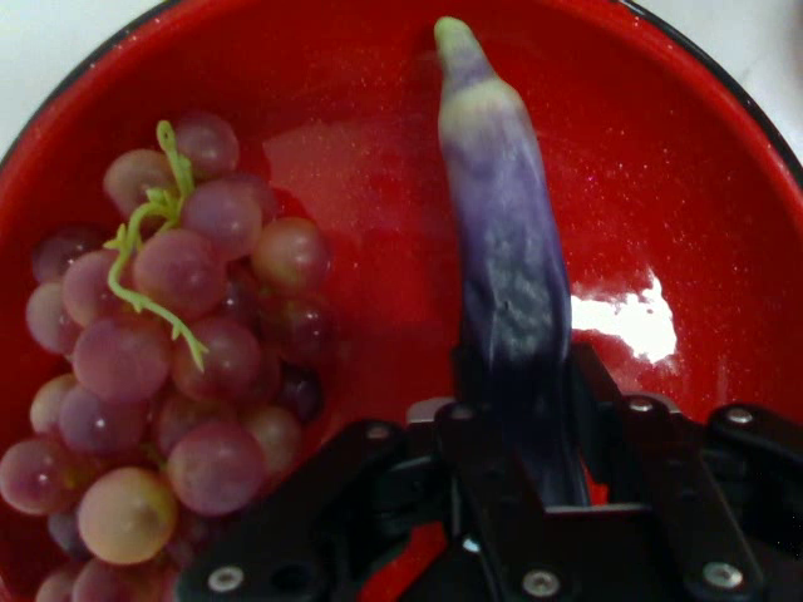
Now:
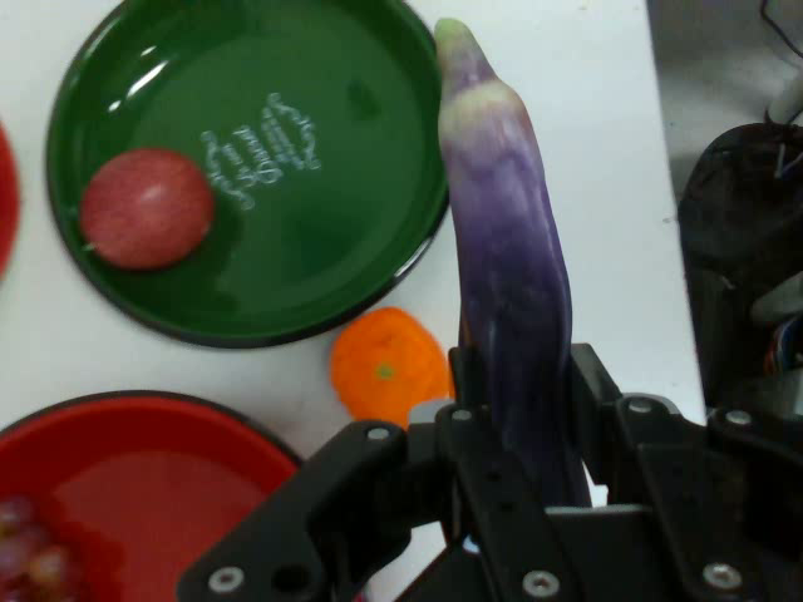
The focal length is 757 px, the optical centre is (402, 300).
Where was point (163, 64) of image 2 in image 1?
out of view
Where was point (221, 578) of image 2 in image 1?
on the gripper
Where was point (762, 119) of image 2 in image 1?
out of view
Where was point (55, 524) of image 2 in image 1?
[274, 195]
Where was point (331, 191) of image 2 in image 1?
out of view
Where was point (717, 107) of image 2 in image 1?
out of view
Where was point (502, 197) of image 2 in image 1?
moved
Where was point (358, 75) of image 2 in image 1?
out of view
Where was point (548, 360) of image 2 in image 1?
moved
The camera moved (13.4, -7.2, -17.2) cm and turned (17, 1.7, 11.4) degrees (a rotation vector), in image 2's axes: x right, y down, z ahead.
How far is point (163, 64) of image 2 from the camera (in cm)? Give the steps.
Same point in image 1: out of view, so can't triangulate
Depth by eye ≈ 44.6 cm
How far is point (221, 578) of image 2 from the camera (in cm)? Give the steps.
Same point in image 1: it moves with the camera, so can't triangulate
Depth by eye ≈ 10.4 cm
